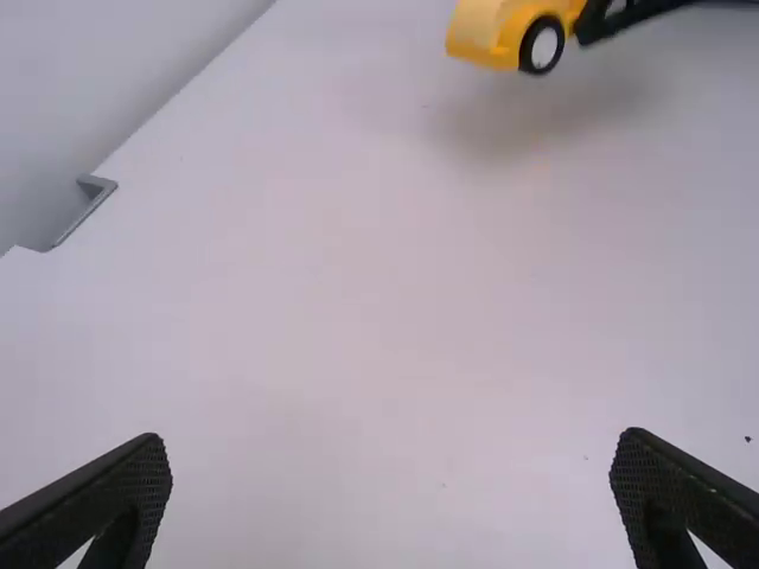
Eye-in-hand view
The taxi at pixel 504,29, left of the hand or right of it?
Right
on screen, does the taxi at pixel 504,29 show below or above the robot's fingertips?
Above
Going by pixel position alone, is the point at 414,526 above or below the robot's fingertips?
Below
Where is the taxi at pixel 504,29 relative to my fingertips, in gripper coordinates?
Right 54 mm, up 87 mm, forward 178 mm
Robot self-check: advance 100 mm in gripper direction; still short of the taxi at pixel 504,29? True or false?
True
